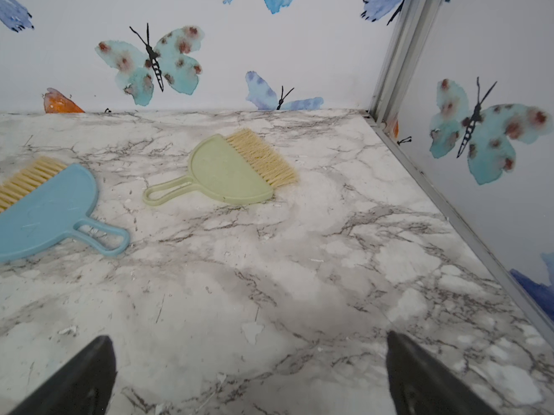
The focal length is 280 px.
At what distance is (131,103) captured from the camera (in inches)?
16.12

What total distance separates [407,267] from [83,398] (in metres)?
0.252

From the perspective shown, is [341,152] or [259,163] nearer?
[259,163]

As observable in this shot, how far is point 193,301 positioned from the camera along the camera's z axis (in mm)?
212

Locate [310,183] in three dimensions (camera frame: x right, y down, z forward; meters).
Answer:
(0.037, -0.027, 0.327)

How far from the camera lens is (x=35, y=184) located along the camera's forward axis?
257 mm

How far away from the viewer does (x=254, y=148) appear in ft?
1.139

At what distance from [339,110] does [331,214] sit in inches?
9.29

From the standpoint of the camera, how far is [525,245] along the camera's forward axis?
0.317 m

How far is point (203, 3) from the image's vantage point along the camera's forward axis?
0.355 meters

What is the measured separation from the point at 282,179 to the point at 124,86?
0.939ft

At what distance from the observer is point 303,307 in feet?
0.731

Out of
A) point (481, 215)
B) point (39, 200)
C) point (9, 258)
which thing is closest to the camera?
point (9, 258)

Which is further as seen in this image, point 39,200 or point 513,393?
point 39,200

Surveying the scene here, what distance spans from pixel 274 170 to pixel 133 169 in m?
0.162

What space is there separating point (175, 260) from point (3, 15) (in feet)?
1.264

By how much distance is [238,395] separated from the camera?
17.6cm

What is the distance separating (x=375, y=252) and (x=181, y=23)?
36.3 cm

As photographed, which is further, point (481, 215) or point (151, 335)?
point (481, 215)

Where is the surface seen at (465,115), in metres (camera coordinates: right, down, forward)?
(0.227, -0.106, 0.369)

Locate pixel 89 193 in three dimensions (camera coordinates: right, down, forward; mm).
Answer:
(-189, -13, 261)

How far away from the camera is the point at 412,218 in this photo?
31.0 cm

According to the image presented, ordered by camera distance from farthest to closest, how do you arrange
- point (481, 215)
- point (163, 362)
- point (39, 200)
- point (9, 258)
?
point (481, 215)
point (39, 200)
point (9, 258)
point (163, 362)
